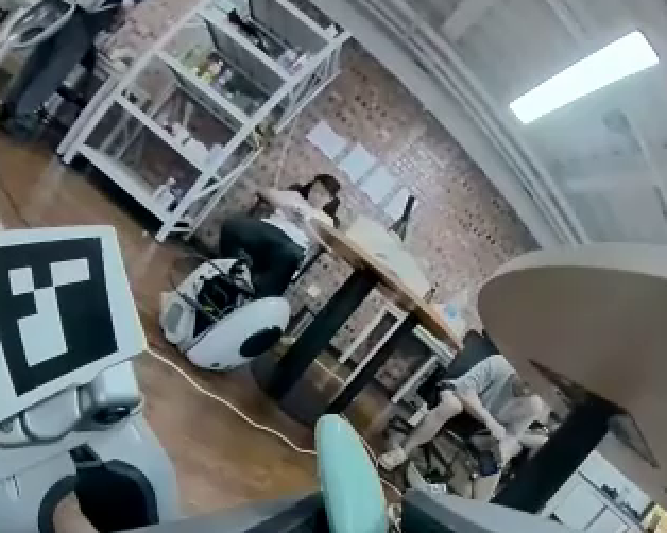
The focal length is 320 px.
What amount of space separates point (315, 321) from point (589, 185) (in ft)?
8.322

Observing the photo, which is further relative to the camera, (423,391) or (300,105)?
(300,105)

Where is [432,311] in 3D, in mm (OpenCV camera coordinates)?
(355, 154, 1110)

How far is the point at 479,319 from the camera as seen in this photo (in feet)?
9.910

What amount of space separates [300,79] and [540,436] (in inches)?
141.31

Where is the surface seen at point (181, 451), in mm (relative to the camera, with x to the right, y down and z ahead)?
(-400, 445, 696)

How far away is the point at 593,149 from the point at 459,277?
5.476ft

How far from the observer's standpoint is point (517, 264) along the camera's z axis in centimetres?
27.9

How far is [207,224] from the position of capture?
2677 millimetres

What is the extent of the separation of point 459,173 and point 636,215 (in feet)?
5.655

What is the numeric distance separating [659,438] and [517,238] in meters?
3.177

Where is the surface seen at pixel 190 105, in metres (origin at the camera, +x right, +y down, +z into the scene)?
(-1.011, -1.155, 2.178)

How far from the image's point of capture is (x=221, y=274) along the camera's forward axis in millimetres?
1193

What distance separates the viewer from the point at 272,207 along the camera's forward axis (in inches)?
91.83

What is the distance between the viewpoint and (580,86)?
4.661ft

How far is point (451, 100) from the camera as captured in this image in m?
2.769

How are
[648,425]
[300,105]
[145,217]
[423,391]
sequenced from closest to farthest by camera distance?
1. [648,425]
2. [423,391]
3. [145,217]
4. [300,105]

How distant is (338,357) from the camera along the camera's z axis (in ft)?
9.458

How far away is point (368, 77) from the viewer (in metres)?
2.716

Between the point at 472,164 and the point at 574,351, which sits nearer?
the point at 574,351

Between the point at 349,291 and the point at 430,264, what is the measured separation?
1.801m

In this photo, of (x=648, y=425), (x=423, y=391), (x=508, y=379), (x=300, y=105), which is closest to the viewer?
(x=648, y=425)
